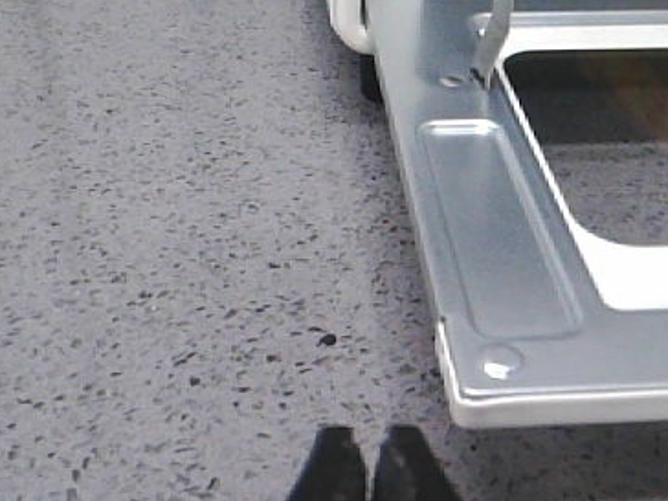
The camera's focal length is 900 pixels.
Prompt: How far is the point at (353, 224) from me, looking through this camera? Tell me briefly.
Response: 9.6in, roughly.

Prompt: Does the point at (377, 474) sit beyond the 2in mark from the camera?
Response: yes

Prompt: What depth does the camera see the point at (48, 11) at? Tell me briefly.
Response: Around 14.7in.

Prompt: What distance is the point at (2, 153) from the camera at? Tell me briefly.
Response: 11.0in, roughly.

